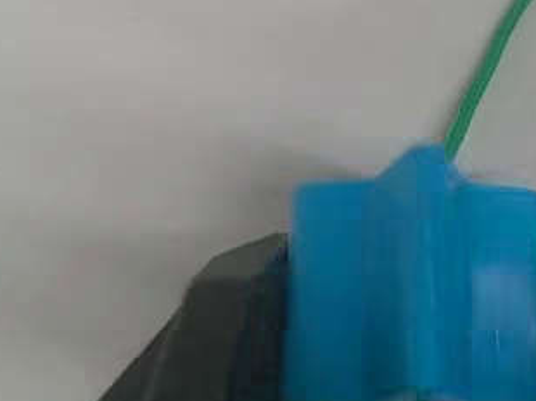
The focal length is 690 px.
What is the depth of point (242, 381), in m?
0.068
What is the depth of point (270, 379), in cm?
8.0
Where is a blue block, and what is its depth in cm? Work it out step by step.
Location: (417, 277)
Opposite edges: (419, 147), (419, 400)
Size in pixels = 400 - 147 = 253 px
True size ≈ 2.9 cm
Depth = focal length * true size / size in pixels = 690 * 2.9 / 253 = 7.9 cm
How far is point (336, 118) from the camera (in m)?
0.121
